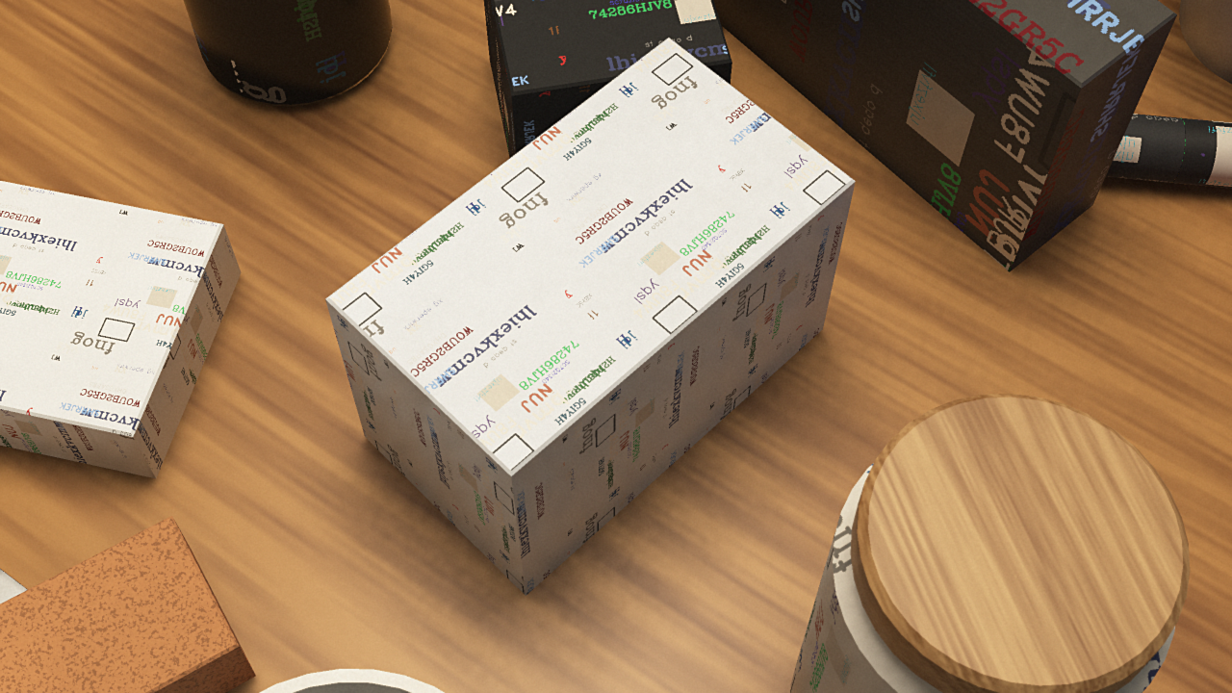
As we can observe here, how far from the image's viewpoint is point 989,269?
0.51m

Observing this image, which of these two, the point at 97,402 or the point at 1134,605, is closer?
the point at 1134,605

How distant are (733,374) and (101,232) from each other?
0.19 meters

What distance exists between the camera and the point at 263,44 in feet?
1.69

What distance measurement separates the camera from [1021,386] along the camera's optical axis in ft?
1.61

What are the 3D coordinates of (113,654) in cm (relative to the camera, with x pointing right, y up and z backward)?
(-13.1, -8.1, -42.2)

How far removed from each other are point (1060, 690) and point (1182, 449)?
188 mm

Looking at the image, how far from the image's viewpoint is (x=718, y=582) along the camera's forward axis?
1.508 feet

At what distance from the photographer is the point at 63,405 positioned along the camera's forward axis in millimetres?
456

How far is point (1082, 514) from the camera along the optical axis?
33.5cm

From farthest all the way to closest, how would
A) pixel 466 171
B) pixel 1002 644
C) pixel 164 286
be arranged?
pixel 466 171
pixel 164 286
pixel 1002 644

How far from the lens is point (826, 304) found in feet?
1.60

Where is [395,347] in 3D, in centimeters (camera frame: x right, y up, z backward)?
(-5.6, 0.0, -40.7)

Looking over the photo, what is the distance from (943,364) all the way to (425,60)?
0.673ft

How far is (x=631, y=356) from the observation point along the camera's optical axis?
40.6cm

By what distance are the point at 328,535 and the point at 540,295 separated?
0.11m

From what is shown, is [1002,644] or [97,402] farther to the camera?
[97,402]

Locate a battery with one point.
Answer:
[1175, 151]
